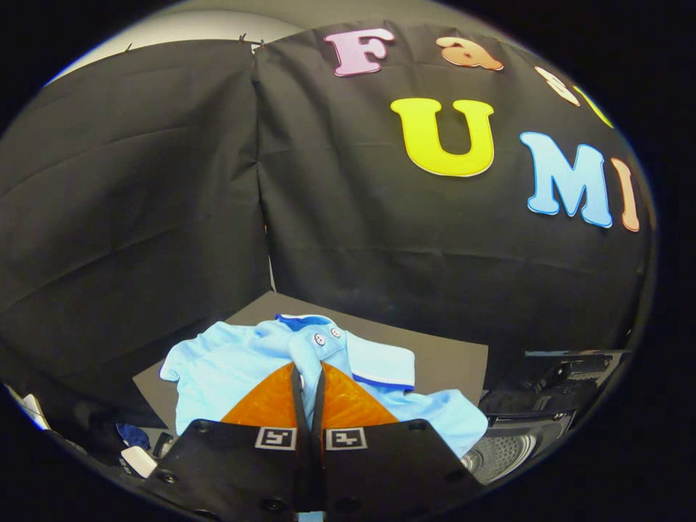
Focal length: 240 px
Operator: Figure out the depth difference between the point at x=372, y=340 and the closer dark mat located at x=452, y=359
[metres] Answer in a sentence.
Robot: Relative to the dark mat located at x=452, y=359, the point at x=372, y=340 is further back by 0.046 m.
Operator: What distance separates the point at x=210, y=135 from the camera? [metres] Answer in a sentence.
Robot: Looking through the camera, the point at x=210, y=135 is about 0.555 m away.
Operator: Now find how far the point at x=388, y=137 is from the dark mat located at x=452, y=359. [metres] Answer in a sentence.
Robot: A string stretched from the dark mat located at x=452, y=359 to the point at x=388, y=137 would measure 0.696 m.
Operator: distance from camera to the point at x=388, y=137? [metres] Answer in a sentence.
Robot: The estimated depth of the point at x=388, y=137 from the camera is 0.641 m.
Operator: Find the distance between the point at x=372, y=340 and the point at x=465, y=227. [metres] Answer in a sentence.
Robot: As the crow flies, the point at x=372, y=340 to the point at x=465, y=227 is 0.555 m.
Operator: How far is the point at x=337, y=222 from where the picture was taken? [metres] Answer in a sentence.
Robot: The z-distance from the camera to the point at x=337, y=222 is 0.793 m.
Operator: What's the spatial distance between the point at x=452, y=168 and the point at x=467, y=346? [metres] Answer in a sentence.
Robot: The real-world distance between the point at x=452, y=168 and the point at x=467, y=346 is approximately 0.593 m.
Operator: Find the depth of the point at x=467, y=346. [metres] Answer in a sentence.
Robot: The estimated depth of the point at x=467, y=346 from the camera is 0.259 m.
